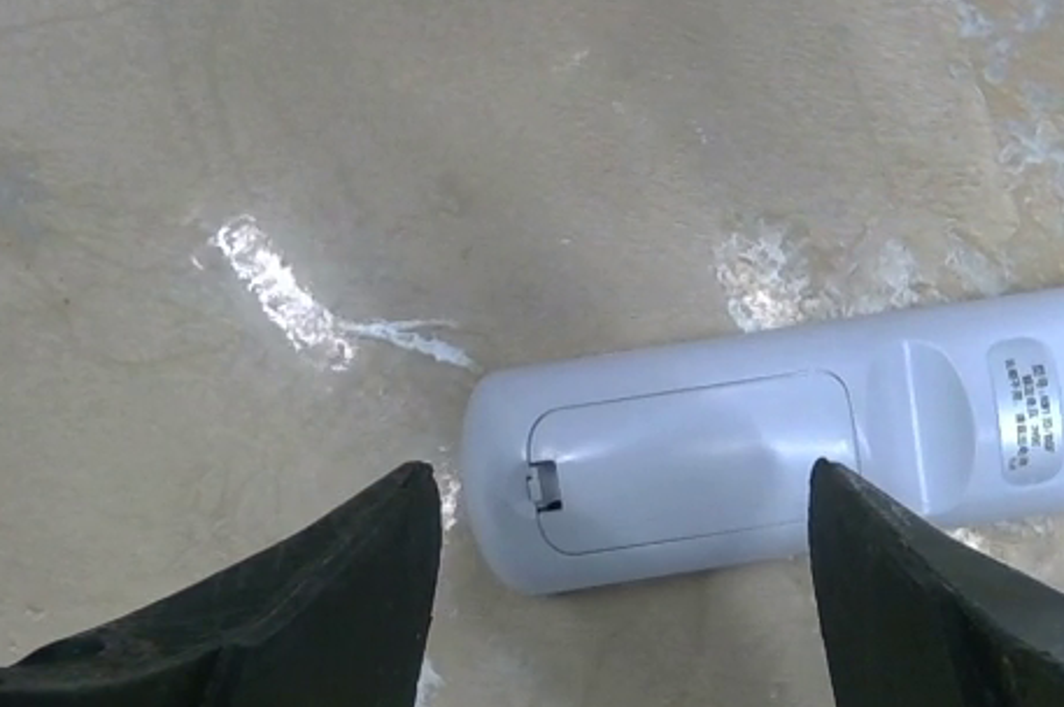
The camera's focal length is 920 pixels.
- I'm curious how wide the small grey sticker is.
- 12mm
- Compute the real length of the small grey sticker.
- 27mm
